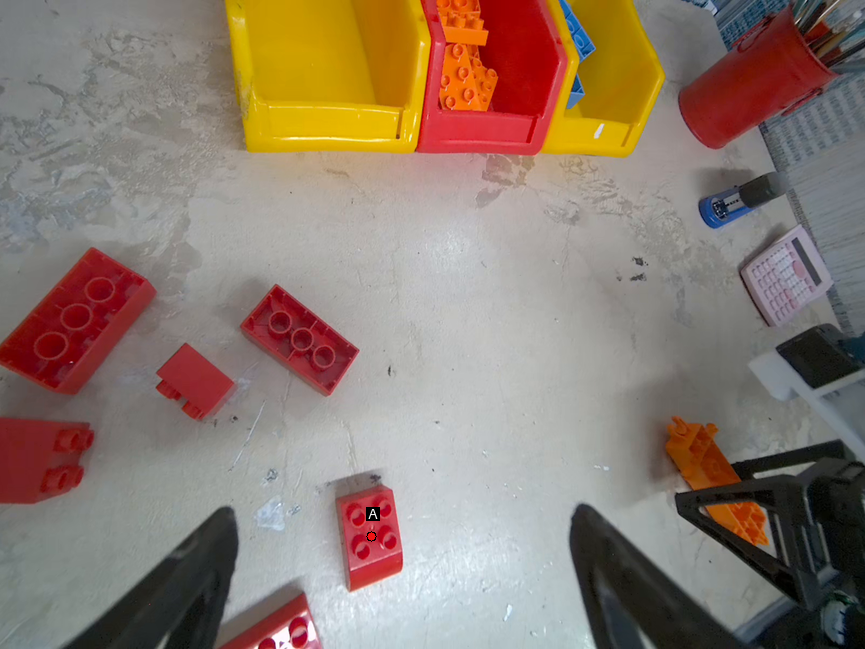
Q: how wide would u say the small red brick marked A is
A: approx. 31 millimeters
